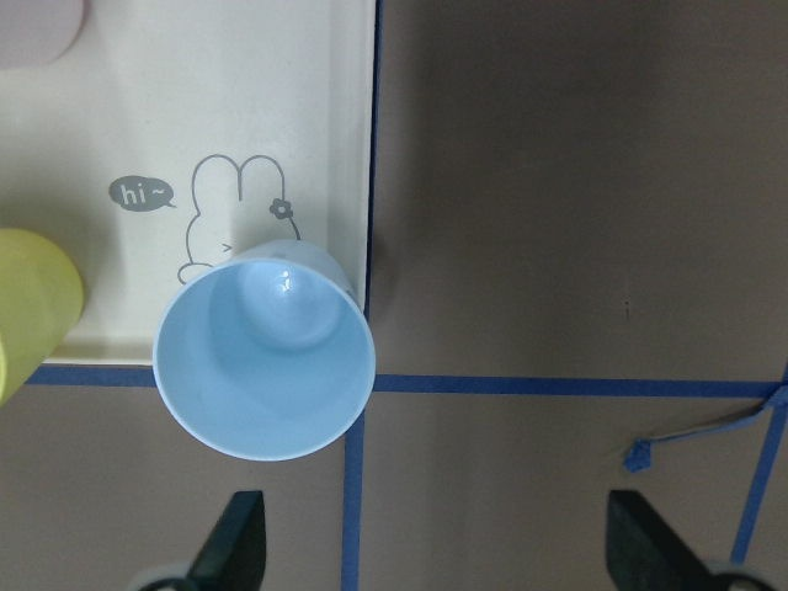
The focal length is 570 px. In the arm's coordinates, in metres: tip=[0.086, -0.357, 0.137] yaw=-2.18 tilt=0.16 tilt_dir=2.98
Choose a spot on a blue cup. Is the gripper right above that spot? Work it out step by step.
Blue cup: pixel (264, 350)
Where the gripper would land: (403, 341)
Offset right in the picture ≈ -0.068 m
Offset up in the picture ≈ 0.004 m
Picture right, in the arm's axes = (cos(yaw), sin(yaw)) = (cos(-2.18), sin(-2.18)) = (-0.572, -0.820)
Picture up, in the arm's axes = (-sin(yaw), cos(yaw)) = (0.820, -0.572)
Move = offset right × picture right + offset up × picture up = -0.068 × (-0.572, -0.820) + 0.004 × (0.820, -0.572) = (0.042, 0.053) m
Target = tip + move = (0.086, -0.357) + (0.042, 0.053) = (0.128, -0.304) m
Distance to move = √(0.042² + 0.053²) = 0.068 m
Lined up (within 0.02 m)? 0.068 ≥ 0.02, so no
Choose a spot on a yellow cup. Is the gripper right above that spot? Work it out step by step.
Yellow cup: pixel (42, 294)
Where the gripper would land: (403, 341)
Offset right in the picture ≈ -0.146 m
Offset up in the picture ≈ 0.043 m
Picture right, in the arm's axes = (cos(yaw), sin(yaw)) = (cos(-2.18), sin(-2.18)) = (-0.572, -0.820)
Picture up, in the arm's axes = (-sin(yaw), cos(yaw)) = (0.820, -0.572)
Move = offset right × picture right + offset up × picture up = -0.146 × (-0.572, -0.820) + 0.043 × (0.820, -0.572) = (0.119, 0.095) m
Target = tip + move = (0.086, -0.357) + (0.119, 0.095) = (0.205, -0.262) m
Distance to move = √(0.119² + 0.095²) = 0.152 m
Lined up (within 0.02 m)? 0.152 ≥ 0.02, so no
